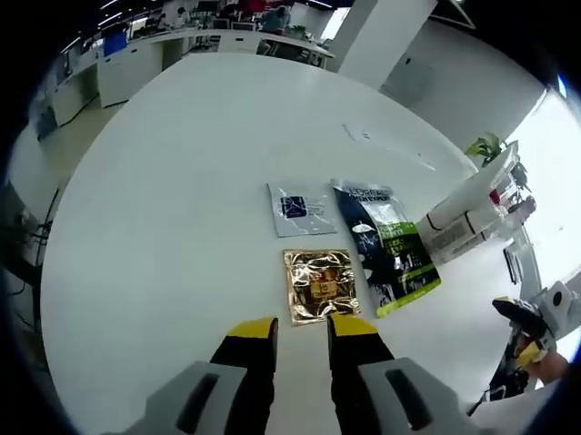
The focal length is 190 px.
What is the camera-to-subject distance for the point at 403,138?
0.425 metres

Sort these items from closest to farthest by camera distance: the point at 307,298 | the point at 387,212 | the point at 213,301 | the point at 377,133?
the point at 213,301, the point at 307,298, the point at 387,212, the point at 377,133

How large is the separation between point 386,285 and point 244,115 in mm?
290

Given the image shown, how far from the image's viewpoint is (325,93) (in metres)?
0.416

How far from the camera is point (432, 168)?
395 millimetres

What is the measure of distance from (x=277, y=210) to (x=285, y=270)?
0.058 metres

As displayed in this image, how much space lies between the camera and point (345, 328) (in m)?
0.085

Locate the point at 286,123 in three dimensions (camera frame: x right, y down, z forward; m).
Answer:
(-0.007, -0.146, 0.272)

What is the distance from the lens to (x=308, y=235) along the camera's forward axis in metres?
0.175

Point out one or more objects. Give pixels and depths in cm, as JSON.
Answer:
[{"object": "white packet", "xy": [301, 209], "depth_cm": 18.9}, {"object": "gold sachet", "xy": [318, 284], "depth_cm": 15.1}]

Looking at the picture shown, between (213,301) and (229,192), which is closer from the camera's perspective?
(213,301)

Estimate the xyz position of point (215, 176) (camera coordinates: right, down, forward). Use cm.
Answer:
(-7.5, -4.2, 18.2)

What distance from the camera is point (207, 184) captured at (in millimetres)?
174

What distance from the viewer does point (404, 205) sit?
249 millimetres

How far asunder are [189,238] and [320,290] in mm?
116

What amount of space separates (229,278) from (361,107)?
0.527m

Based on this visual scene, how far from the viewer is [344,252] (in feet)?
0.574

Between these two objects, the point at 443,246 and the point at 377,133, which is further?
the point at 377,133
